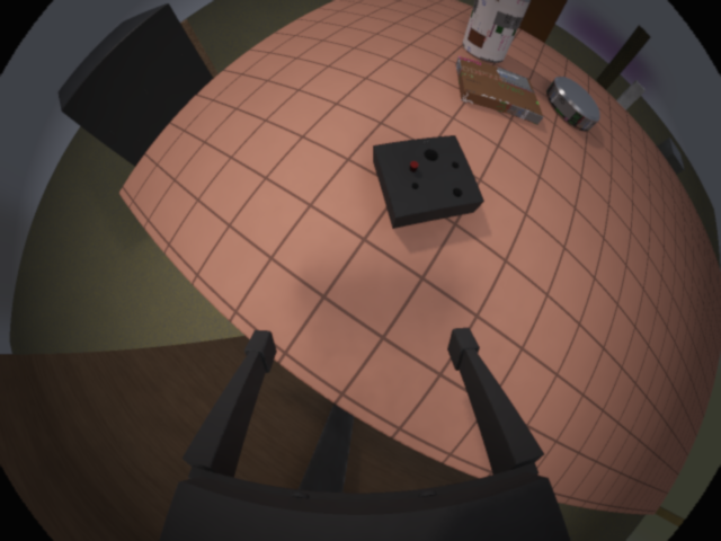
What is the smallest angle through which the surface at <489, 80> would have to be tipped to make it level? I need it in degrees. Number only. 0
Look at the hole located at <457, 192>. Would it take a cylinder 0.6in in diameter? Nope
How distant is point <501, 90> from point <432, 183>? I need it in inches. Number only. 7.2
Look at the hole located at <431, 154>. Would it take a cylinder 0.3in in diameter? Yep
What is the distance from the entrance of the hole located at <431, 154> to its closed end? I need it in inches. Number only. 0.6
